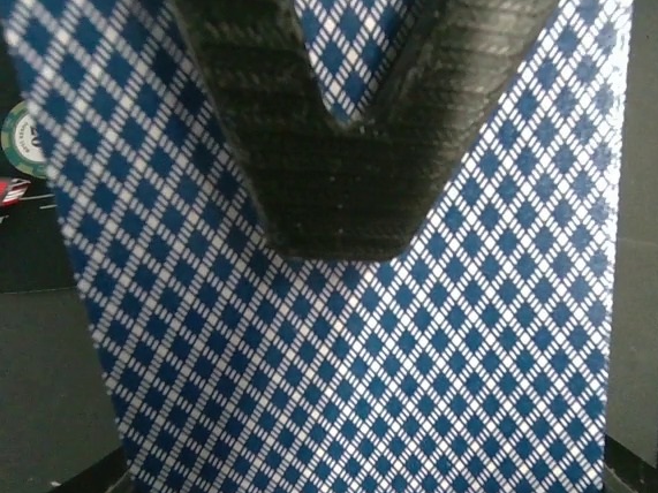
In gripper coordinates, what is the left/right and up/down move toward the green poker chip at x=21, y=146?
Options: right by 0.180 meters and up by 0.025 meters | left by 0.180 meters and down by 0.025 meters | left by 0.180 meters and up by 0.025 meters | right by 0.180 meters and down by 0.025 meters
left by 0.180 meters and up by 0.025 meters

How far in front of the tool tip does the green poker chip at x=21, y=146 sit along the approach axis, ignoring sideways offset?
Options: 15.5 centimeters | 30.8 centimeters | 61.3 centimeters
15.5 centimeters

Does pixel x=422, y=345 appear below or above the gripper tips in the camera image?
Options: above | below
above

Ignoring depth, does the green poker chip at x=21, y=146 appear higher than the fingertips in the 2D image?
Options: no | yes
yes

